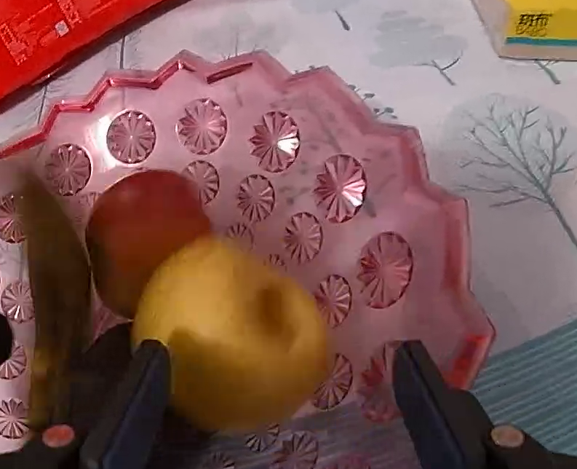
> Let me know the depth of the blurred banana at pixel column 54, row 298. In cm, please.
Roughly 19.5 cm from the viewpoint.
> Can you tell how far the yellow pear-like fruit at pixel column 236, row 335 is from the camera, in cm?
It's about 14.9 cm away.
> Depth to the red apple at pixel column 142, row 233, please. In cm, please.
About 19.2 cm.
> Is the distance from the camera to the spot at column 192, row 459 greater than the distance to the spot at column 436, row 4?
No
> So is the pink scalloped plate at pixel column 207, row 73 further from the camera than 40 cm, would you say?
No
> closer one? the spot at column 201, row 77 / the spot at column 489, row 407
The spot at column 489, row 407 is closer to the camera.
